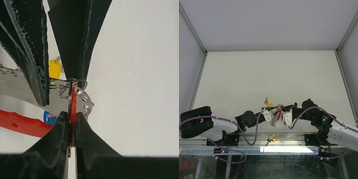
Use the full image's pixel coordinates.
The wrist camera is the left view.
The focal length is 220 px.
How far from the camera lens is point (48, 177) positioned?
0.143 ft

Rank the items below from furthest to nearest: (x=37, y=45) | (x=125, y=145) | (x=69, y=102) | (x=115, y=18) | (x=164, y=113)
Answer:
(x=164, y=113)
(x=115, y=18)
(x=125, y=145)
(x=69, y=102)
(x=37, y=45)

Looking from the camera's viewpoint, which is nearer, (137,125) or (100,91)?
(100,91)

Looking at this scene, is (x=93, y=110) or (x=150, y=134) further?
(x=150, y=134)

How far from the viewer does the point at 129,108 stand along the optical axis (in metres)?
0.439

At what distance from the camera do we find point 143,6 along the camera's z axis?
542mm

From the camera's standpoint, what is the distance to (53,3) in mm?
147

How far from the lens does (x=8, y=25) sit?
12.1 centimetres

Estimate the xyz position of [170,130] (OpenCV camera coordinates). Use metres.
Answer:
(0.204, 0.104, 0.555)

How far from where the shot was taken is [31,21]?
0.327 ft

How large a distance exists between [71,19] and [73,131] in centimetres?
6.9

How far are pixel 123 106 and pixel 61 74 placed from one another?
157 mm

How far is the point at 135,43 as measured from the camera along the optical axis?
0.492 meters

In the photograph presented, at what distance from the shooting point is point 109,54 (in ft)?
1.358

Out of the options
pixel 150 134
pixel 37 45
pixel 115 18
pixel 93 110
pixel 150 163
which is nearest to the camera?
pixel 150 163

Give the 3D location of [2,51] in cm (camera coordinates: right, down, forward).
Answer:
(-10.6, -4.6, 25.7)

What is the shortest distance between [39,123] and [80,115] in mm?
63

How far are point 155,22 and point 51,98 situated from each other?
50.1cm

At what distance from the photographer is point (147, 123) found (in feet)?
1.578

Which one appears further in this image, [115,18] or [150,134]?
[150,134]

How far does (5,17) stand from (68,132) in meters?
0.075

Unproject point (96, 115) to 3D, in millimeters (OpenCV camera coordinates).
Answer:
(11, 44, 365)

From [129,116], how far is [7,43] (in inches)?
13.07
